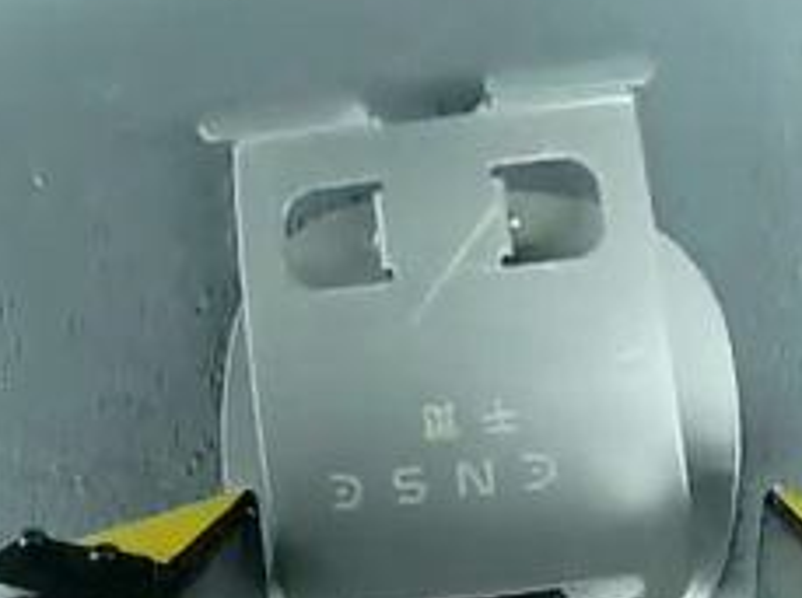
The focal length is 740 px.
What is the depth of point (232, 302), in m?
0.121
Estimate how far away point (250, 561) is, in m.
0.101
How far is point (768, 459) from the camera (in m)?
0.119
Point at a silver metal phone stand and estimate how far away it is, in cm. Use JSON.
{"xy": [471, 400], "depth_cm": 10.0}
